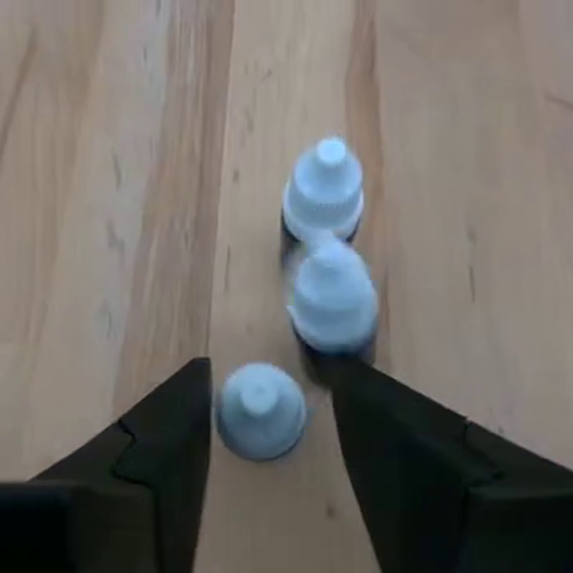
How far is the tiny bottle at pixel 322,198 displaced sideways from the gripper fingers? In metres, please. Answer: right by 0.01 metres
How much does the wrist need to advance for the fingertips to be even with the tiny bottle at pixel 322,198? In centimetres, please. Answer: around 1 centimetre
